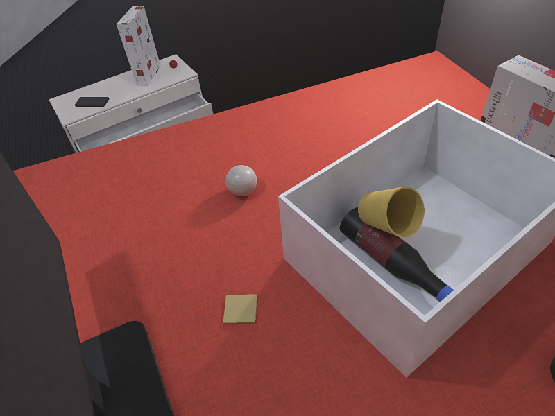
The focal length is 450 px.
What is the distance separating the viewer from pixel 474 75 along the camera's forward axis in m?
1.239

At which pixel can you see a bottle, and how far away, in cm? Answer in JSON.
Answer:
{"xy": [393, 254], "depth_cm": 78.3}

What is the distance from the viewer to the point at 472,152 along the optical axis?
880 mm

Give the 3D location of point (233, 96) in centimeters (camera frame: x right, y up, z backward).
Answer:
(-28.2, 71.2, -289.8)

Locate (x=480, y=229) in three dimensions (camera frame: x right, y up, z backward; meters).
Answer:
(0.392, -0.042, -0.876)

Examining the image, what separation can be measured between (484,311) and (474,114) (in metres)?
0.569

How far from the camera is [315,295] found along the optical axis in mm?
804

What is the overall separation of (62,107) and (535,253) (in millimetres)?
2055

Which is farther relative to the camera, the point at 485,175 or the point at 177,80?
the point at 177,80

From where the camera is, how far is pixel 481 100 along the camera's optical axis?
45.97 inches

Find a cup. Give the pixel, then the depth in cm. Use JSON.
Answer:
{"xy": [398, 211], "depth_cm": 80.2}

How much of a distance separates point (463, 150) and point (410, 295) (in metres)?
0.317

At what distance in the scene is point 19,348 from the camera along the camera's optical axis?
0.430 m

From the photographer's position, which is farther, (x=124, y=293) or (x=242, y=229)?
(x=242, y=229)

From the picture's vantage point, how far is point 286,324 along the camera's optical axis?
2.525 ft

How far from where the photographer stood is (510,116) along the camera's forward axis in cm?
89.3

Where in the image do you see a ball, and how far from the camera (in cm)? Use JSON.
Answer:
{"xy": [241, 180], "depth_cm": 93.8}

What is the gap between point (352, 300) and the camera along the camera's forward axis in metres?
0.712

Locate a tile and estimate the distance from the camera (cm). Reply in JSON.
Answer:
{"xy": [240, 309], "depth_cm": 78.9}

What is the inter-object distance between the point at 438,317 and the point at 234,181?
496 mm

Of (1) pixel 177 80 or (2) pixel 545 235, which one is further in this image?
(1) pixel 177 80
